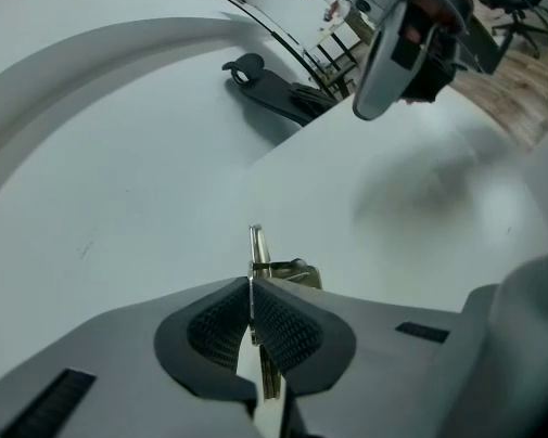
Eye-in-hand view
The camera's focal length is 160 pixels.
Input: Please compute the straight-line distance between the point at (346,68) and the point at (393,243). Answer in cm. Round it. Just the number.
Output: 123
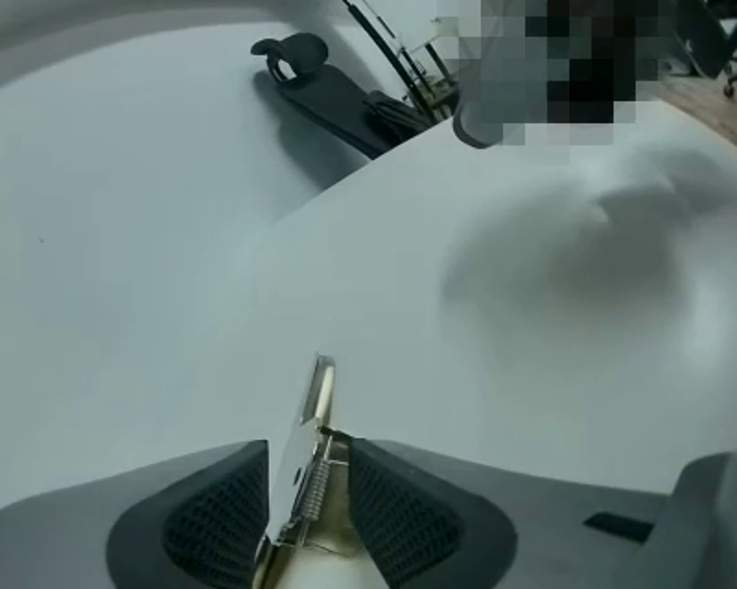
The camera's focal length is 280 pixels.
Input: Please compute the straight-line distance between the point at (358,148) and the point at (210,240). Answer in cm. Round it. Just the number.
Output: 53
